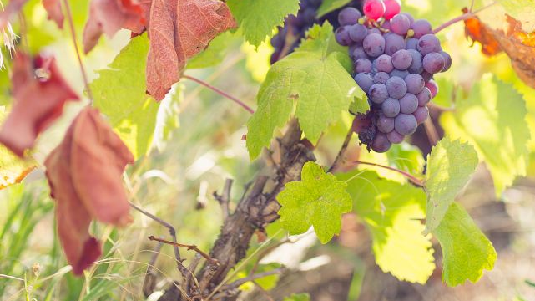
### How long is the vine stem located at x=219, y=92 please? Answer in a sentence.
It's 68 millimeters long.

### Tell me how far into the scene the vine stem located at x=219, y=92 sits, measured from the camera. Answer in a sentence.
I'd estimate 733 millimeters.

